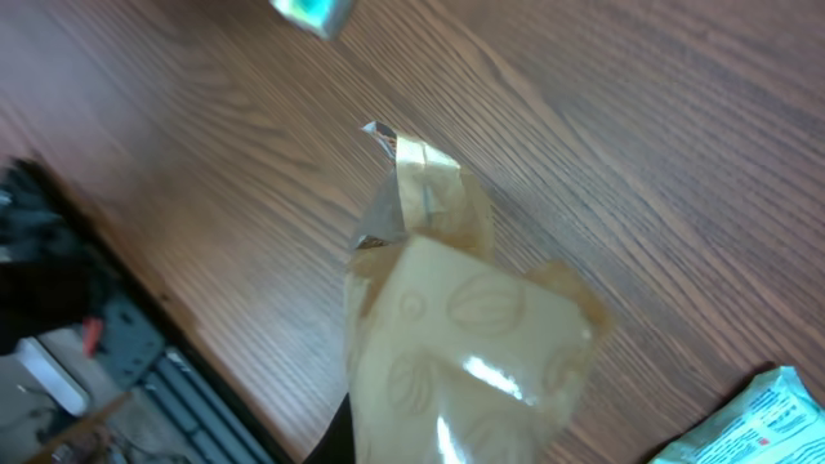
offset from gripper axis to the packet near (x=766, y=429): Right by 9.0 inches and down by 6.2 inches.
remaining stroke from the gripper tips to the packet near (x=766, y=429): 4.7 inches.
